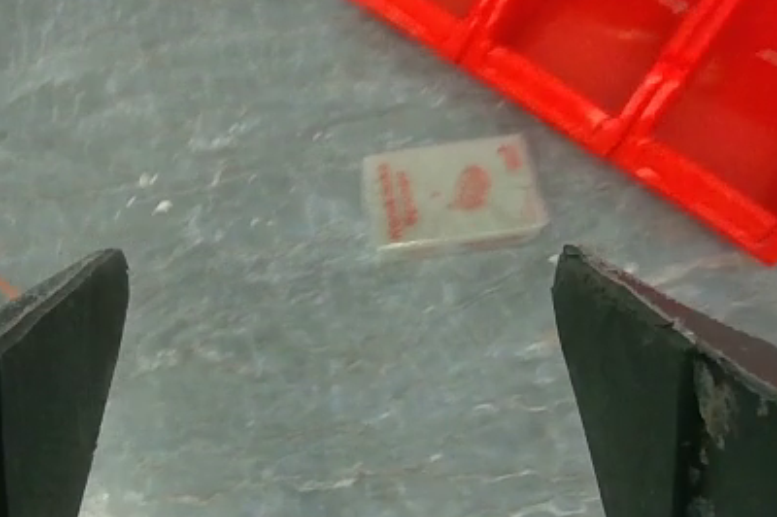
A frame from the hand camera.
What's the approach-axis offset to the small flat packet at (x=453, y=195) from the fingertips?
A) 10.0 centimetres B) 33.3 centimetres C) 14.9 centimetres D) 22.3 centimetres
D)

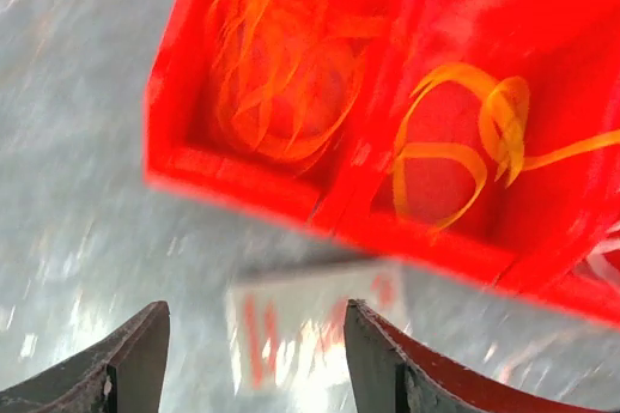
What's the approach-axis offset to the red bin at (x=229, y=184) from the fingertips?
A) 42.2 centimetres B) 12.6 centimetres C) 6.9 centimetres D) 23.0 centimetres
B)

